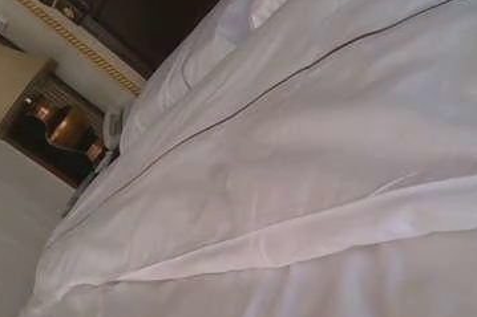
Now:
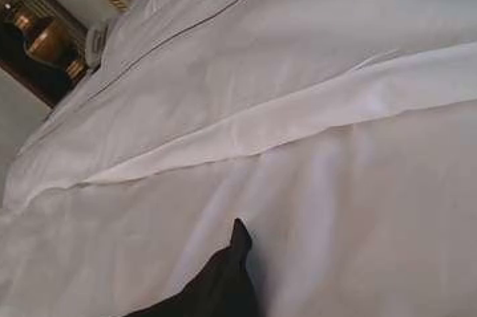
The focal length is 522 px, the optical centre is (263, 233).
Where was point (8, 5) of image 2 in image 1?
[29, 100]
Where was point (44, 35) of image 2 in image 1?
[64, 123]
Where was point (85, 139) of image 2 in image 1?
[113, 238]
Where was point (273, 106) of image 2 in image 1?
[298, 224]
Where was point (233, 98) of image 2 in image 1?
[257, 212]
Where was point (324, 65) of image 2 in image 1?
[346, 185]
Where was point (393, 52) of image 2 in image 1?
[414, 176]
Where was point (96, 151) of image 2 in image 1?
[124, 251]
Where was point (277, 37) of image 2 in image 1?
[295, 151]
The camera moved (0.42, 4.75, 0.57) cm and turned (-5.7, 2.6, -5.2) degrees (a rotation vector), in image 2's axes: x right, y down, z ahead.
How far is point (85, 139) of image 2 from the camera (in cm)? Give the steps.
In image 1: (113, 238)
Lens distortion: small
Corrected for the turn = (113, 238) rotated by (5.7, -2.6, 5.2) degrees = (89, 171)
Parallax in y = 171 − 139 = 32 px
Pixels from centre = 171 − 233 = -62 px
Depth = (focal length × move down − pixels from centre × move ahead) ÷ parallax = (522 × 4.75 − (-62) × 0.57) ÷ 32 = (2479.5 − (-35.34)) ÷ 32 = 2514.84 ÷ 32 = 78.6 cm
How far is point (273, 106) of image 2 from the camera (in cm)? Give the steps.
In image 1: (298, 224)
Lens distortion: small
Corrected for the turn = (298, 224) rotated by (5.7, -2.6, 5.2) degrees = (277, 174)
Parallax in y = 174 − 106 = 68 px
Pixels from centre = 174 − 233 = -59 px
Depth = (focal length × move down − pixels from centre × move ahead) ÷ parallax = (522 × 4.75 − (-59) × 0.57) ÷ 68 = (2479.5 − (-33.63)) ÷ 68 = 2513.13 ÷ 68 = 37.0 cm
